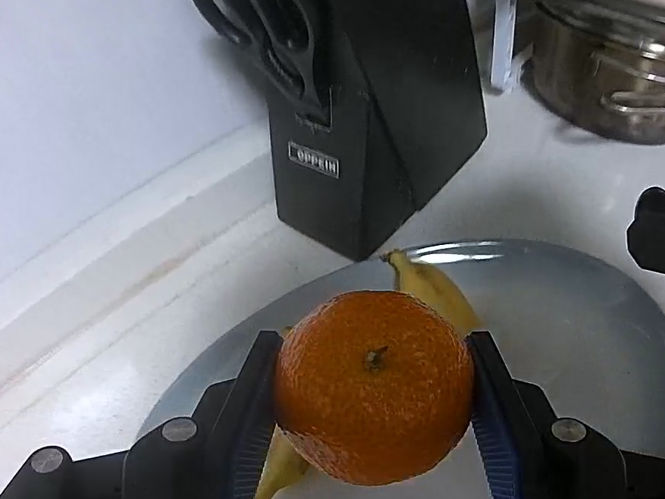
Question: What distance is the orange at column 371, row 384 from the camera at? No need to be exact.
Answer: ~9 cm

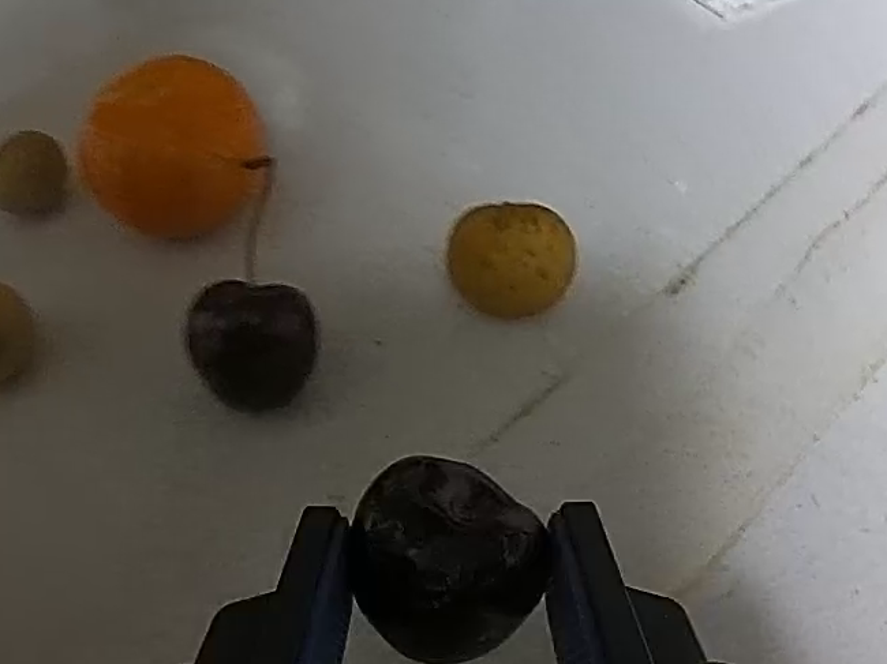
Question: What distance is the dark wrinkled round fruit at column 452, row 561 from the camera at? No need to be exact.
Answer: ~11 cm

